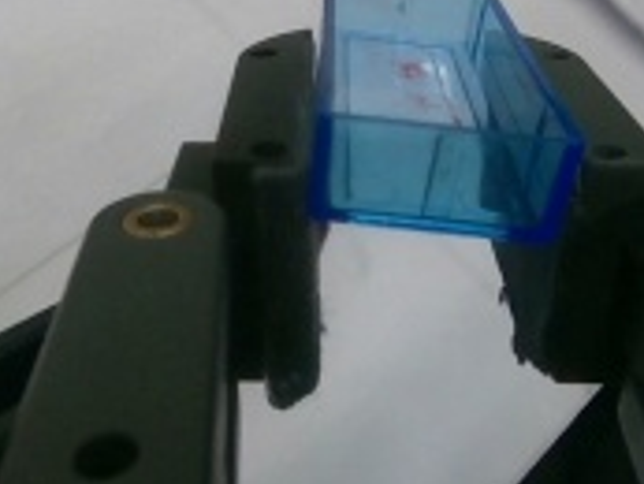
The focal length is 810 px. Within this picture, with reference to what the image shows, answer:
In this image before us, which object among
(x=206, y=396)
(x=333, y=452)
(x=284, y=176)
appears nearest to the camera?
(x=206, y=396)

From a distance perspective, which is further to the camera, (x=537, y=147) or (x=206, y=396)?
(x=537, y=147)

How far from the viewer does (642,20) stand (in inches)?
9.19

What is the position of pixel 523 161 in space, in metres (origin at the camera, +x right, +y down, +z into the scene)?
(0.022, -0.009, 0.086)

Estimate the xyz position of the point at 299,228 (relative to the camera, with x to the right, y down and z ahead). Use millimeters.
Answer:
(-2, -1, 86)

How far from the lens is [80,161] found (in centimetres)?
19.9

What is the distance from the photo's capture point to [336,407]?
18.3 centimetres

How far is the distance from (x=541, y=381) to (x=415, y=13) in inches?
3.96

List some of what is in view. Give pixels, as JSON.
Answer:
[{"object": "clear blue cap", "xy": [433, 117]}]

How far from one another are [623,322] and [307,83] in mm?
47

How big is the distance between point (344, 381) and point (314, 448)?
16 mm

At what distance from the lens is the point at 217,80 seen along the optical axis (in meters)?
0.213

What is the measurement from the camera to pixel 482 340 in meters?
0.193

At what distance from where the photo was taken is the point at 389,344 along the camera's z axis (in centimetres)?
19.0

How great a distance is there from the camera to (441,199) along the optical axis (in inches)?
3.48

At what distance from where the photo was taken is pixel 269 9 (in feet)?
0.737

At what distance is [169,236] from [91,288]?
1.0cm

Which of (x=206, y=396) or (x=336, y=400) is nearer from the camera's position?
(x=206, y=396)
